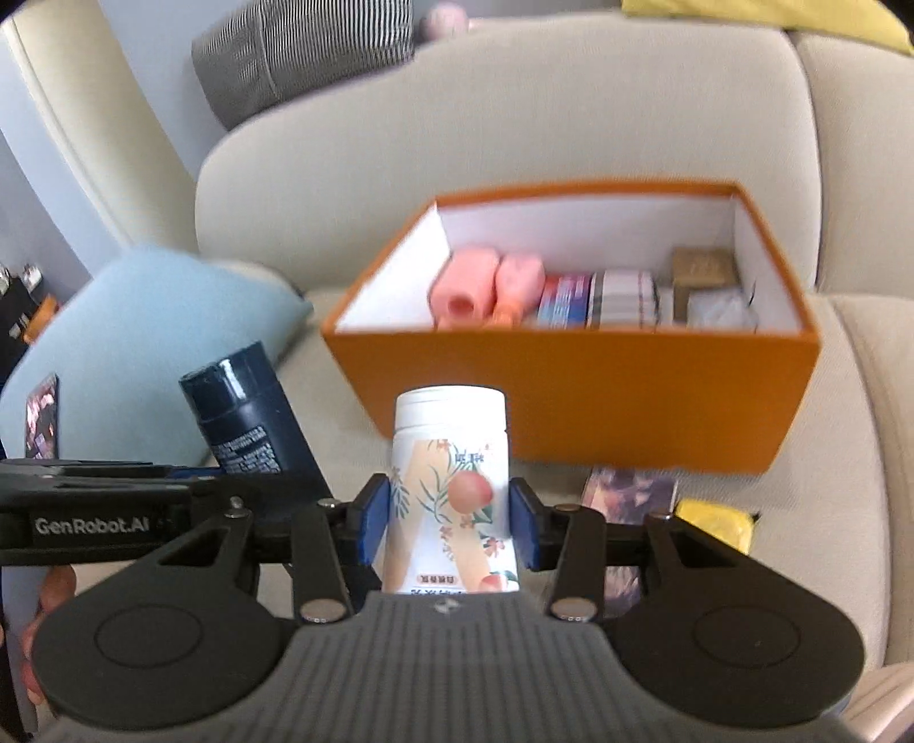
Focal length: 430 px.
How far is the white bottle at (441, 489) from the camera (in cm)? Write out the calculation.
True size ≈ 3.5 cm
Edge pixels: (391, 490), (507, 488)
Apparent size = √((507 − 391)² + (490 − 488)²) = 116 px
Distance from the camera = focal length × true size / apparent size = 430 × 3.5 / 116 = 13.0 cm
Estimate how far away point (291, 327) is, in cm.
48.3
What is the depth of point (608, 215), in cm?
33.5
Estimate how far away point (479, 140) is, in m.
0.407
